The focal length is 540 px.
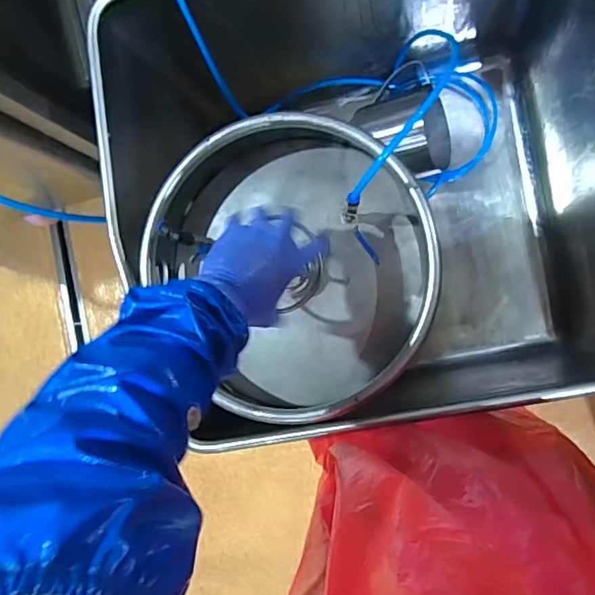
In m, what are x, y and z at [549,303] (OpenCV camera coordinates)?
(0.516, 0.016, 1.060)

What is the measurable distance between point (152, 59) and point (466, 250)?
693 millimetres

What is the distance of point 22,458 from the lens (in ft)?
0.999

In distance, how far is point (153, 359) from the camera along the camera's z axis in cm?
39.9

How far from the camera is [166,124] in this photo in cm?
96.9

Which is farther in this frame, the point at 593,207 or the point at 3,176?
the point at 3,176

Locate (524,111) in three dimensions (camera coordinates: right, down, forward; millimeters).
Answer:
(460, -368, 1094)

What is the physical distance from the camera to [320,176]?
73.0 cm

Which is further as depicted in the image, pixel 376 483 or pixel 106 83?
pixel 106 83

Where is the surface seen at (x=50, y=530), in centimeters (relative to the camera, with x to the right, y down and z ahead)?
(-12.3, 11.8, 27.1)

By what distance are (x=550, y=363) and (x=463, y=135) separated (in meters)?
0.512

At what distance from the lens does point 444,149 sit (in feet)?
3.629

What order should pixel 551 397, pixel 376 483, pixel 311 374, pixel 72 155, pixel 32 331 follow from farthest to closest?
1. pixel 32 331
2. pixel 72 155
3. pixel 311 374
4. pixel 551 397
5. pixel 376 483

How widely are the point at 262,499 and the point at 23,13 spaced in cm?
123.7

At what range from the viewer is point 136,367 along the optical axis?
14.96 inches

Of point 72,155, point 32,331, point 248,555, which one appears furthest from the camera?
point 32,331

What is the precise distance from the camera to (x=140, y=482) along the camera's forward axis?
0.309 metres

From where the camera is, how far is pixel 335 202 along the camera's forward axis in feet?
2.401

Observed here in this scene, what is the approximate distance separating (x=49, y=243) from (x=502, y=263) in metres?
1.169

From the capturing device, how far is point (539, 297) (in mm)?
1074

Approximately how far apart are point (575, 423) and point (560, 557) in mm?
1035

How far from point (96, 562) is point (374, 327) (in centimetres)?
51.2

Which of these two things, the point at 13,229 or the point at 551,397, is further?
the point at 13,229
